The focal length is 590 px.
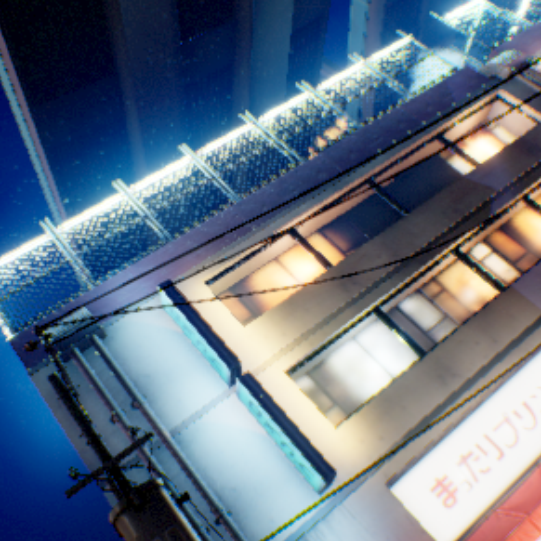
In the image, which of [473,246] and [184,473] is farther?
[473,246]

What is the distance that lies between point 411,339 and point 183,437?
559 centimetres

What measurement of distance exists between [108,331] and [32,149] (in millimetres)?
18655

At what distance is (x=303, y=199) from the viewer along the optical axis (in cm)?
1573

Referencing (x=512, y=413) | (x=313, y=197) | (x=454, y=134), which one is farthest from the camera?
(x=454, y=134)

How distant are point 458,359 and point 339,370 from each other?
8.68ft

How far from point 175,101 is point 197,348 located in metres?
18.2

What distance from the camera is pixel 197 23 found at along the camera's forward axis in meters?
28.0

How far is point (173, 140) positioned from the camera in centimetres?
2985

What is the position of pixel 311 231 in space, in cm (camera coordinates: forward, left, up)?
(1646, -105, 107)

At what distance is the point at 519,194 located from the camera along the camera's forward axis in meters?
16.2

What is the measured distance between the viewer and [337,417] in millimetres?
13503

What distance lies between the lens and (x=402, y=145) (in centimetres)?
1705

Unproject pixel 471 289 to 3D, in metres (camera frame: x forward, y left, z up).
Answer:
(15.68, -5.07, -0.48)

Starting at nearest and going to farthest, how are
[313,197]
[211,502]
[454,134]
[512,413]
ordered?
1. [211,502]
2. [512,413]
3. [313,197]
4. [454,134]

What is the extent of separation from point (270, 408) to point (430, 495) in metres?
3.60

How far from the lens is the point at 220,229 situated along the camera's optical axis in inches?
593

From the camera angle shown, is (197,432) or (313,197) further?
(313,197)

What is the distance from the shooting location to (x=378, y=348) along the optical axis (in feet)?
47.8

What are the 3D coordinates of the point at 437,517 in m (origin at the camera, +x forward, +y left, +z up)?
(11.65, -3.15, -4.75)

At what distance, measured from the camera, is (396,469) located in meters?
11.9

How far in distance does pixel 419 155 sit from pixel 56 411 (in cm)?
1231

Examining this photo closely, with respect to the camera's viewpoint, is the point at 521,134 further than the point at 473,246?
Yes
